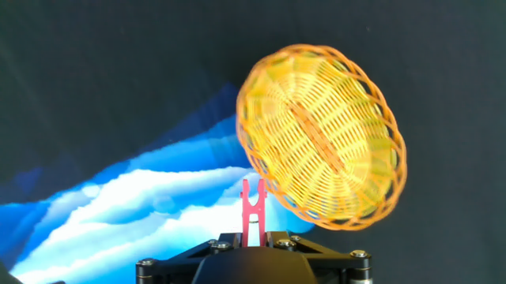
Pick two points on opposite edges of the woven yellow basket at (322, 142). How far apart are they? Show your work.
True size ≈ 21.4 cm
Opposite edges: (275, 52), (368, 225)
Apparent size = sqrt((368 - 275)^2 + (225 - 52)^2) = 196 px
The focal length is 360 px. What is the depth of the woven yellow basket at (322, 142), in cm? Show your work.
Depth = focal length * true size / apparent size = 360 * 21.4 / 196 = 39.3 cm
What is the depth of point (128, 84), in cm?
37.3
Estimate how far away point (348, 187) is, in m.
0.415
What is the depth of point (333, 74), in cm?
36.2
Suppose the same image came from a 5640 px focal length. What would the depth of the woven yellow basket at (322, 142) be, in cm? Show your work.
Depth = focal length * true size / apparent size = 5640 * 21.4 / 196 = 615.8 cm
